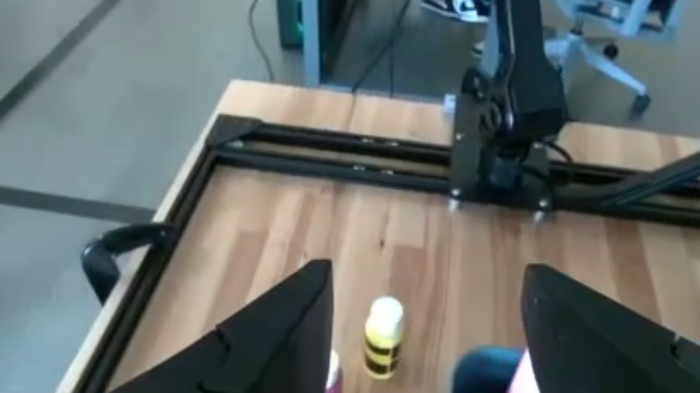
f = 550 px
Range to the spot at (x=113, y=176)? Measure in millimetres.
Depth: 1886 millimetres.
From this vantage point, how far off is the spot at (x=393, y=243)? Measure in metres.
0.642 metres, roughly.
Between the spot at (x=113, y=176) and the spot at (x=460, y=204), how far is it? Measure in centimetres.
Just about 151.5 centimetres.
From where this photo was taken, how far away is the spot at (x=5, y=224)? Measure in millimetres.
Roughly 1725 millimetres from the viewpoint.
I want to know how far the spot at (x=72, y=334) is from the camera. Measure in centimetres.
The camera is 147.5 centimetres from the spot at (x=72, y=334).
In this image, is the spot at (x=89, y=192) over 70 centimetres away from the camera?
Yes
